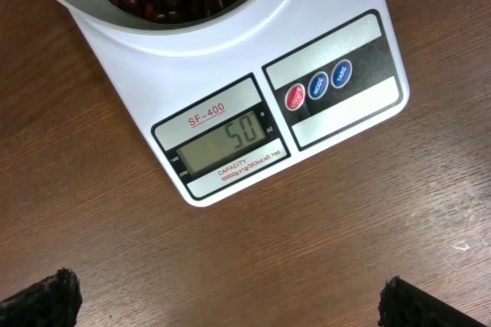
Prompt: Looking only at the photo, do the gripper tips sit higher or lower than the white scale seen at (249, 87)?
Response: The gripper tips are lower in the photo.

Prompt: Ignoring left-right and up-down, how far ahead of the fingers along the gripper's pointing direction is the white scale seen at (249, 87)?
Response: Roughly 4.7 in ahead of the tips.

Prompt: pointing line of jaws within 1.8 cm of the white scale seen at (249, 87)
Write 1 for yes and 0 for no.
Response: 0

